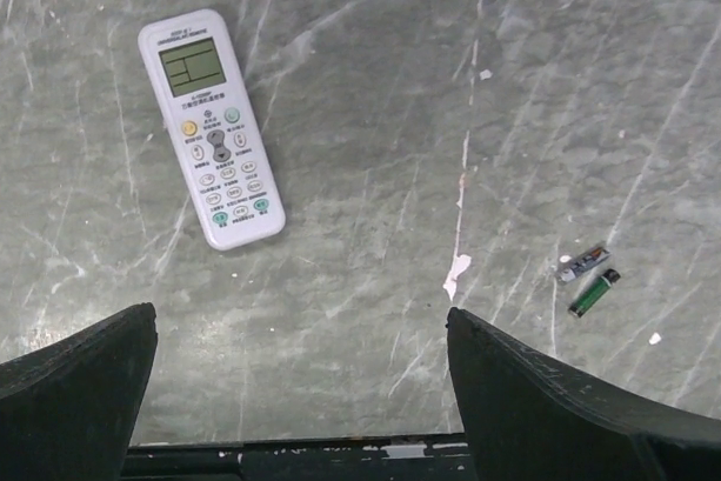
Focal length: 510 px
Prompt: After a quarter turn clockwise of the image, which of the white remote control seen at <191, 62> or the dark blackish-green cylindrical battery seen at <596, 289> lies closer to the right edge?
Response: the white remote control

Prompt: If objects are stored in an array ordered by image column, with index 0 at the left, which gets the last index: the white remote control seen at <191, 62> or the dark blackish-green cylindrical battery seen at <596, 289>?
Response: the dark blackish-green cylindrical battery

Prompt: Starting from the middle of the photo, should the arm slide left or right to avoid the white remote control seen at <191, 62>?
Response: right

Prompt: Would the dark blackish-green cylindrical battery seen at <596, 289> be cut away before the middle if you cropped the photo bit by bit from its left side?
Response: no

